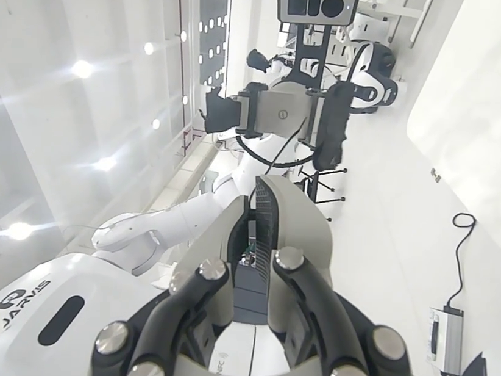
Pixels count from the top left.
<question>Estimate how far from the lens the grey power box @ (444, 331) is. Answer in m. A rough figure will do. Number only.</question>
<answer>1.2</answer>
